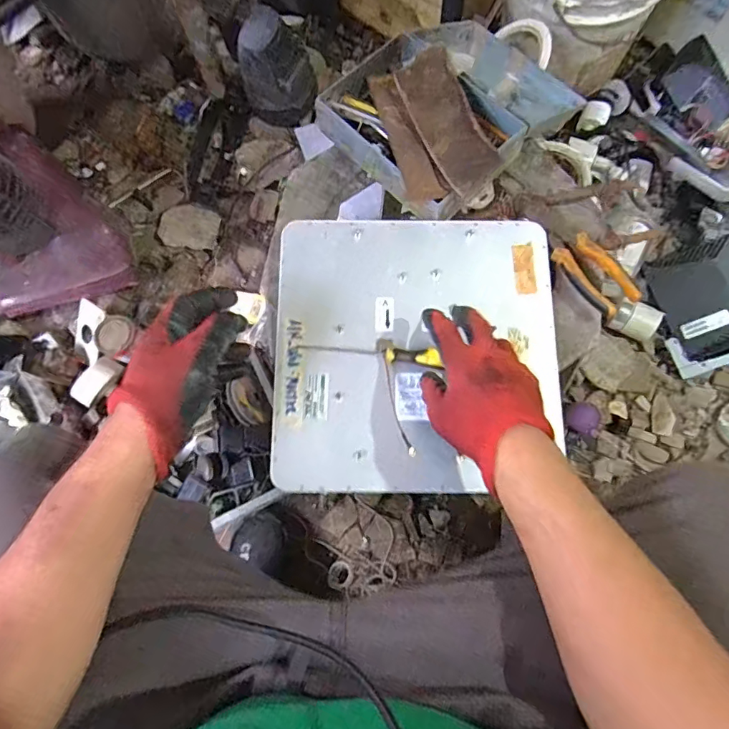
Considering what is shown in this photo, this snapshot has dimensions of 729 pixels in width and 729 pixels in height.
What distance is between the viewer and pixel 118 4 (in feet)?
3.715

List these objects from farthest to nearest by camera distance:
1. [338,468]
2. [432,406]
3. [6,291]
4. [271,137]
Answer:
1. [271,137]
2. [6,291]
3. [338,468]
4. [432,406]

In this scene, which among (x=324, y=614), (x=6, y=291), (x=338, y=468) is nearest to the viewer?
(x=324, y=614)

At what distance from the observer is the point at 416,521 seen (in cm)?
85.7

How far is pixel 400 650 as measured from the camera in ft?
1.231

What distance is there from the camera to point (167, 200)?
1.049 m

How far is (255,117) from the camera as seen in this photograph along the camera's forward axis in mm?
1107

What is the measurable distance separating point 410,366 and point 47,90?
1.259 metres

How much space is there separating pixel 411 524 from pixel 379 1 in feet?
3.501

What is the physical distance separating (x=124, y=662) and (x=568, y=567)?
0.323 meters

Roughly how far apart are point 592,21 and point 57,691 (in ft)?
3.661

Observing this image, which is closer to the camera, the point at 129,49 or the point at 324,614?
the point at 324,614

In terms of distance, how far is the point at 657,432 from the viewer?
0.882 m

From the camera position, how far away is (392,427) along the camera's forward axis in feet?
1.716

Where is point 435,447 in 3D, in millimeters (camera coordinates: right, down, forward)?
(75, 87, 523)

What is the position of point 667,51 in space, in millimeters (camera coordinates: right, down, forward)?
(636, -657, 1047)

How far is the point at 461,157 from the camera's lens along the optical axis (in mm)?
556

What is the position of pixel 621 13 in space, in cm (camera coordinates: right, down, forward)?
(43.1, -59.0, 83.8)

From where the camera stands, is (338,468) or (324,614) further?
(338,468)

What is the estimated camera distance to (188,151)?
1099mm

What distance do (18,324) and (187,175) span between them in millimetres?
439

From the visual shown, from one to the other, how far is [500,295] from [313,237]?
8.75 inches

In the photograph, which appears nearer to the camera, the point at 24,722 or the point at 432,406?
the point at 24,722
